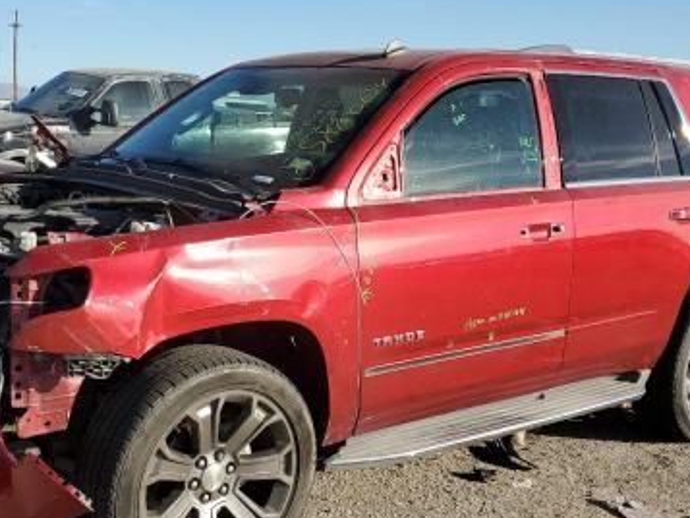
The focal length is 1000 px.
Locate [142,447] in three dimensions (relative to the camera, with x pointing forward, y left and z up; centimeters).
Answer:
(311, 64, -60)

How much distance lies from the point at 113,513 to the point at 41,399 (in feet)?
1.40

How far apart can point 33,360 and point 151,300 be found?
16.1 inches

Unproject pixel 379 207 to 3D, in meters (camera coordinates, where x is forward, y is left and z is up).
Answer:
(3.85, -0.13, 0.19)

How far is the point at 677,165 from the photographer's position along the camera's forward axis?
16.7 ft

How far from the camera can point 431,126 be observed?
413 centimetres

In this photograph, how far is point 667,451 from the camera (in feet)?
17.2

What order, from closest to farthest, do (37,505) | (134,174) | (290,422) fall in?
1. (37,505)
2. (290,422)
3. (134,174)

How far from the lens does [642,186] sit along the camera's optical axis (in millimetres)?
4843

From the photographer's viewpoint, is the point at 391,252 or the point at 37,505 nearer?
the point at 37,505

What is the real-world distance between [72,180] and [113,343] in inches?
54.6

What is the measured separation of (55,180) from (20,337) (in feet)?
4.99

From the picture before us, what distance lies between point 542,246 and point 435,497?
3.92ft

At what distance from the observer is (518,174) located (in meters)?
4.38

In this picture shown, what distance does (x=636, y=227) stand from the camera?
4716mm

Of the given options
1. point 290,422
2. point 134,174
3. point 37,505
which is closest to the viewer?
point 37,505

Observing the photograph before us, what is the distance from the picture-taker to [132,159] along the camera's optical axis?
181 inches

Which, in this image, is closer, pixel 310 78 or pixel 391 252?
pixel 391 252

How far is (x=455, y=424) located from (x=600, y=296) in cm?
96

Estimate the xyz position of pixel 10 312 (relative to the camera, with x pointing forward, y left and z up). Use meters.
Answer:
(3.01, 1.02, -0.16)

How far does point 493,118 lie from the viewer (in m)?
4.37

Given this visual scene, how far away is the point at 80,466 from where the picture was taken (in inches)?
125

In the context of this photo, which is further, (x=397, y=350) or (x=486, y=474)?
(x=486, y=474)
